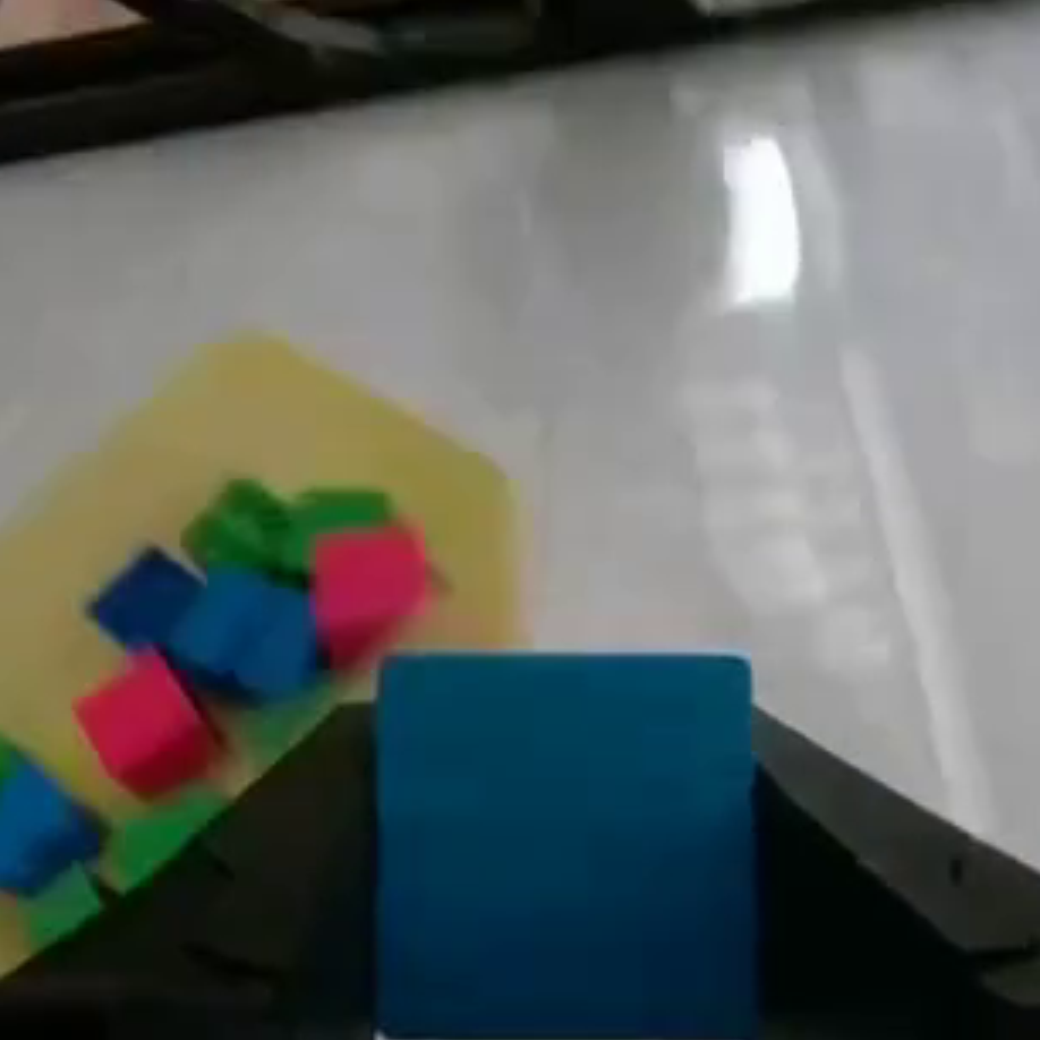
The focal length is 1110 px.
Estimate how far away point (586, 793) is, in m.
0.087
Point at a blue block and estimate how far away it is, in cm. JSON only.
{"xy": [565, 759], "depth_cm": 8.8}
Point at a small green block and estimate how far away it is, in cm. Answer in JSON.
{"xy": [52, 902], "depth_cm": 30.1}
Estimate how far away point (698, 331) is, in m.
0.380
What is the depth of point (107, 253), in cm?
47.8
